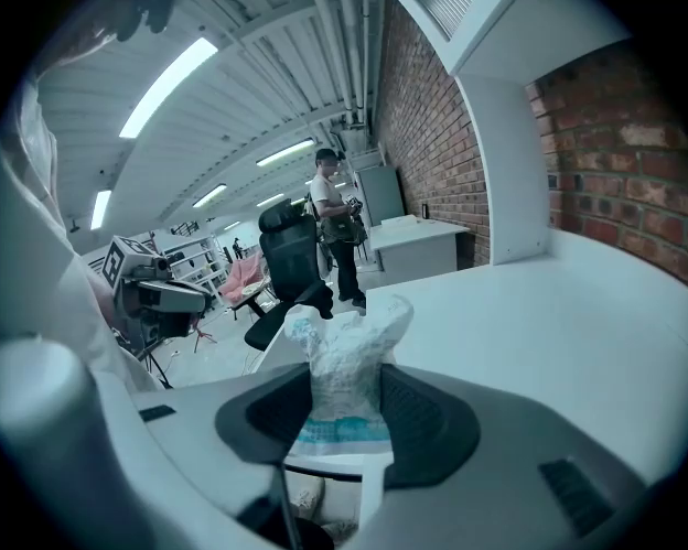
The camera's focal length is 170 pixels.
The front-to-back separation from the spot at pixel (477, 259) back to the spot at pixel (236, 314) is 178.0 centimeters.
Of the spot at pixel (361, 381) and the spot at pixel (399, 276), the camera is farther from the spot at pixel (399, 276).
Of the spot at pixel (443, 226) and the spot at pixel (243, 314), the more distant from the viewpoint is the spot at pixel (243, 314).
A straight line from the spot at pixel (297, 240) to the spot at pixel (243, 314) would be 223.2 centimeters long.
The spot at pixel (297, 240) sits 108.5 centimeters from the camera.
